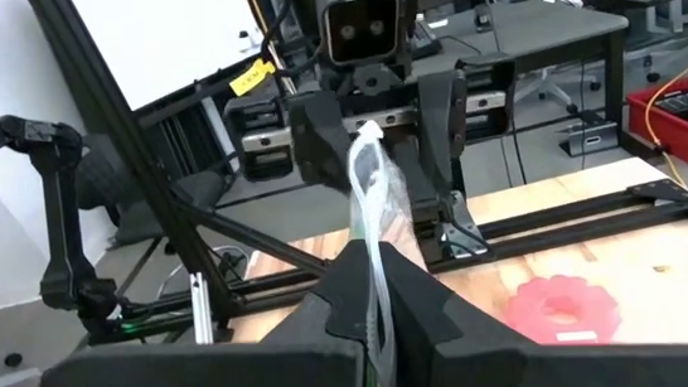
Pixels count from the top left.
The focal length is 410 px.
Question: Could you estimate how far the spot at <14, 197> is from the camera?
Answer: I'd estimate 7.4 feet.

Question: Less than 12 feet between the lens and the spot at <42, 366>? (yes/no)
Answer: yes

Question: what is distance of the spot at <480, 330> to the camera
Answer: I'd estimate 0.2 feet.

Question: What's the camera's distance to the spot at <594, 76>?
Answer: I'd estimate 9.8 feet.

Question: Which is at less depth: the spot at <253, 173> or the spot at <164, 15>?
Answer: Pretty sure it's the spot at <253, 173>.

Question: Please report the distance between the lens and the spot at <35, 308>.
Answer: The camera is 7.9 feet from the spot at <35, 308>.

